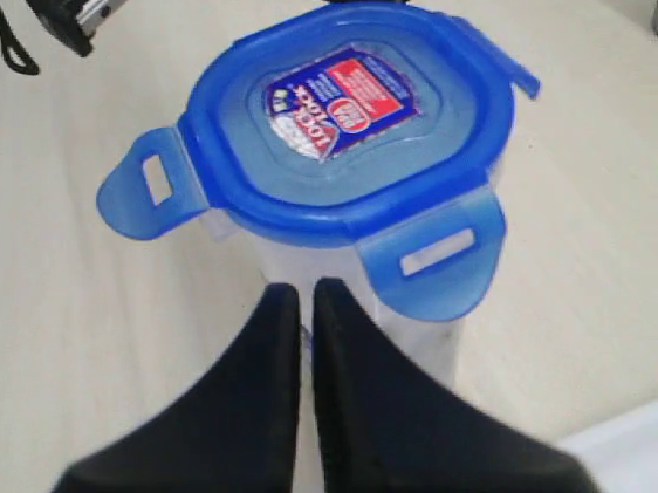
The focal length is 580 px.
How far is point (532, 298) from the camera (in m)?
0.299
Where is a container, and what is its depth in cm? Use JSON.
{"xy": [344, 132], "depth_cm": 14.0}
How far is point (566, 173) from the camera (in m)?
0.348
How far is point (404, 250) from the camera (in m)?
0.123
